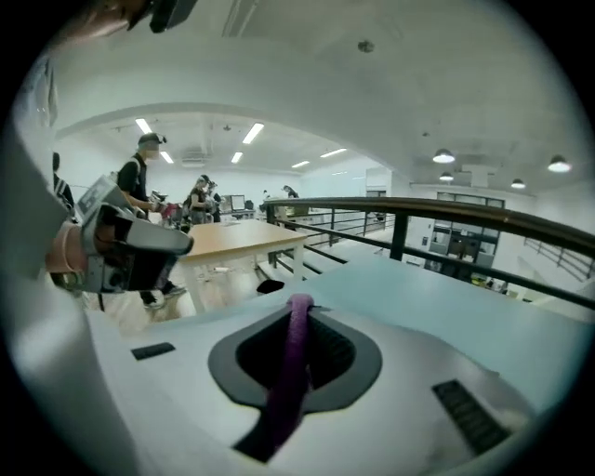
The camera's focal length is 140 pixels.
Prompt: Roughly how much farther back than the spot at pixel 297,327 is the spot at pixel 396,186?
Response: Approx. 423.8 cm

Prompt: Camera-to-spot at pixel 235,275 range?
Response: Approx. 189.3 cm

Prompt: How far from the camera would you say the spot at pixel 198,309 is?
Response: Approx. 62.5 cm

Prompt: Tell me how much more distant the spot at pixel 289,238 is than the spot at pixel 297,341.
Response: Approx. 83.3 cm

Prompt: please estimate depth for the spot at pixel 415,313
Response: Approx. 23.7 cm

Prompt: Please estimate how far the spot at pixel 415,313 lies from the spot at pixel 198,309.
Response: Approx. 93.1 cm

